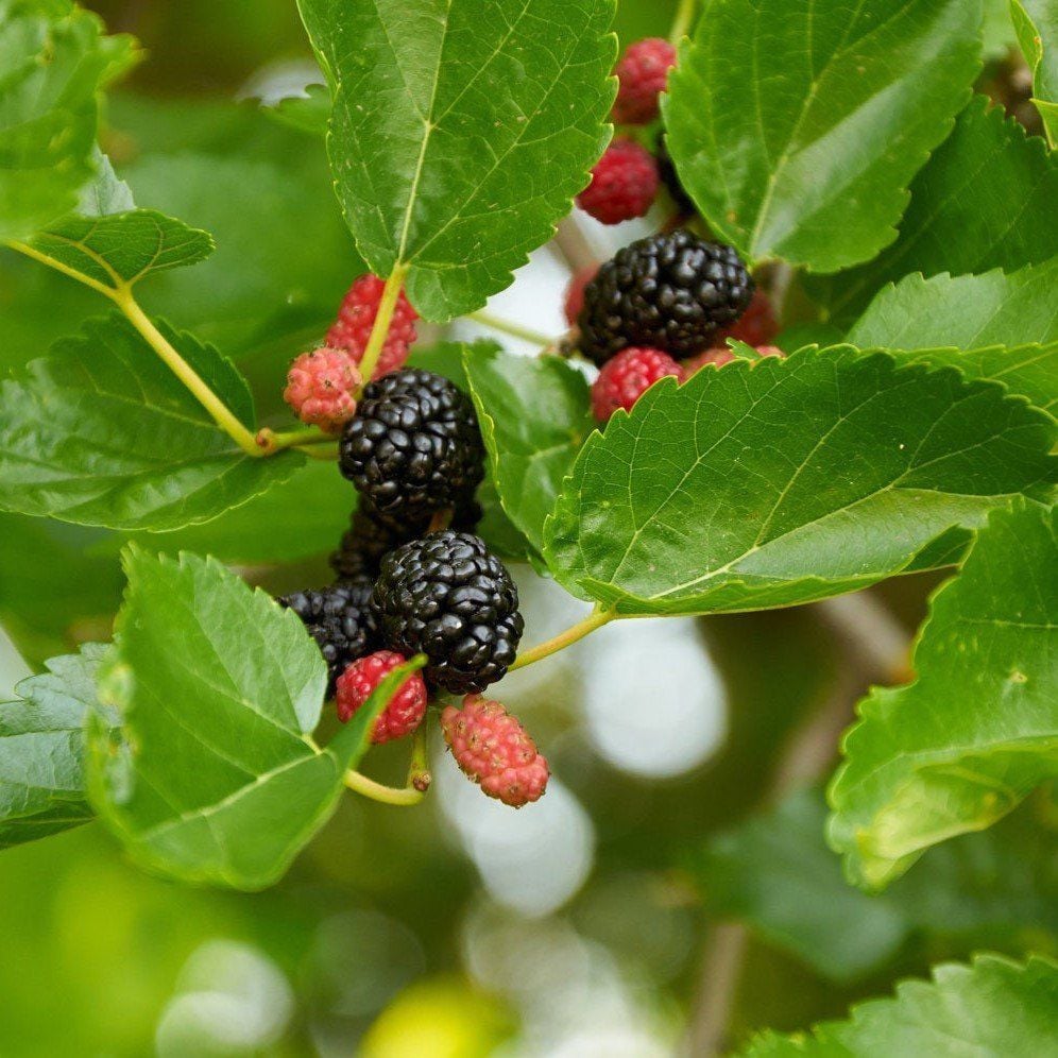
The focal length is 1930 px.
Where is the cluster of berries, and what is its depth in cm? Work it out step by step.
Position in the image: (411, 552)
Edges: (352, 289), (492, 795)
Span in the image = √((492 - 352)² + (795 - 289)²) = 525 px
Actual span ≈ 6.9 cm
Distance = focal length · actual span / span in the image = 1930 · 6.9 / 525 = 25.4 cm
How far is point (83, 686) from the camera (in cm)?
25.3
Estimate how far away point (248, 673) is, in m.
0.231
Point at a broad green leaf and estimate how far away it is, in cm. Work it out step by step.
Position in the image: (216, 727)
Edges: (187, 555), (241, 886)
Span in the image = √((241 - 187)² + (886 - 555)²) = 335 px
Actual span ≈ 3.8 cm
Distance = focal length · actual span / span in the image = 1930 · 3.8 / 335 = 21.9 cm
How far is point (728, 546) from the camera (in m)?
0.246
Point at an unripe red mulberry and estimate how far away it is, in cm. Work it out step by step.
Position in the image: (495, 751)
Edges: (453, 705), (538, 799)
Span in the image = √((538 - 453)² + (799 - 705)²) = 127 px
Actual span ≈ 1.6 cm
Distance = focal length · actual span / span in the image = 1930 · 1.6 / 127 = 24.3 cm
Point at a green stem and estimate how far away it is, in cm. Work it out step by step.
Position in the image: (154, 343)
Edges: (12, 241), (269, 454)
Span in the image = √((269 - 12)² + (454 - 241)²) = 334 px
Actual span ≈ 4.5 cm
Distance = focal length · actual span / span in the image = 1930 · 4.5 / 334 = 26.0 cm
